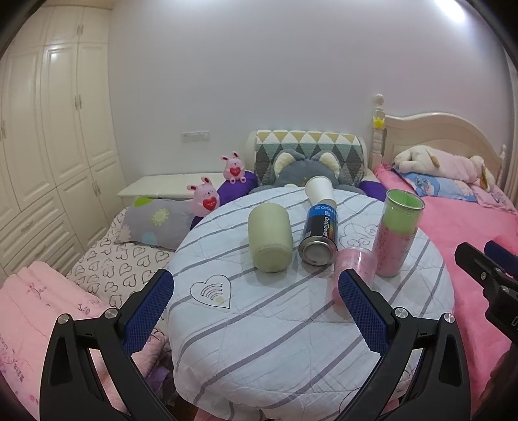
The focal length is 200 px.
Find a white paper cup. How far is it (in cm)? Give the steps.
Position in the image: (319, 187)
Edge pixels: (307, 196), (333, 191)
Size in pixels = sqrt((333 - 307)**2 + (196 - 191)**2) = 26 px
True size ~ 6.3 cm
Distance from the camera = focal length * true size / size in pixels = 200 * 6.3 / 26 = 48.5 cm
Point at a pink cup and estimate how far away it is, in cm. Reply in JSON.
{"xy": [360, 259], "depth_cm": 24.0}
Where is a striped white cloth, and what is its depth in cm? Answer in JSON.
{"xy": [261, 345], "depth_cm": 19.9}
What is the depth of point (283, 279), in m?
0.29
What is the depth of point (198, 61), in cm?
105.8
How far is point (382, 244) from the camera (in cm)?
25.9
